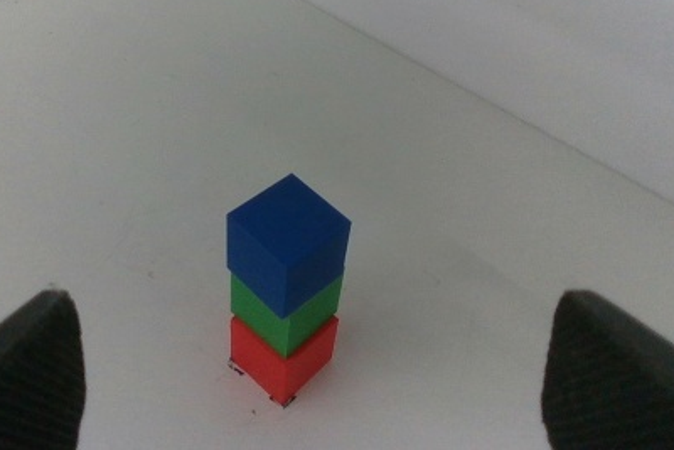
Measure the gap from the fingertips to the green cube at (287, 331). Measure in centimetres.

Looks like 33.4 centimetres.

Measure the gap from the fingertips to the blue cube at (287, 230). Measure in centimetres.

Looks like 29.3 centimetres.

